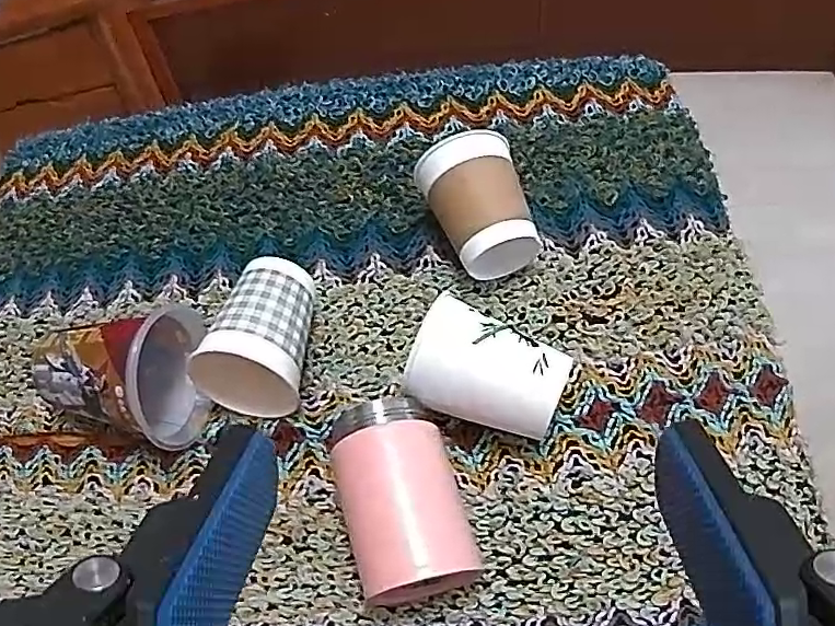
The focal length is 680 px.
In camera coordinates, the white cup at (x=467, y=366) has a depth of 0.366m.
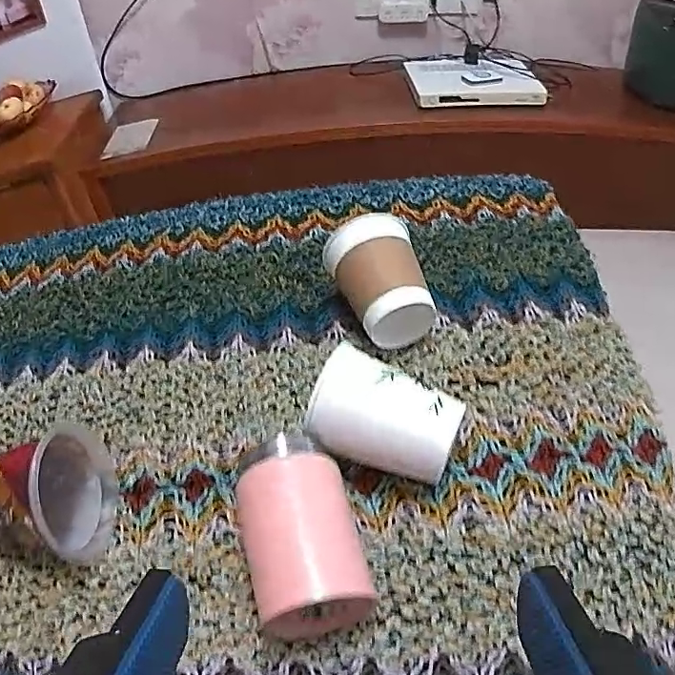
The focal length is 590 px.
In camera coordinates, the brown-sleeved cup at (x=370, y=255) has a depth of 0.415m.
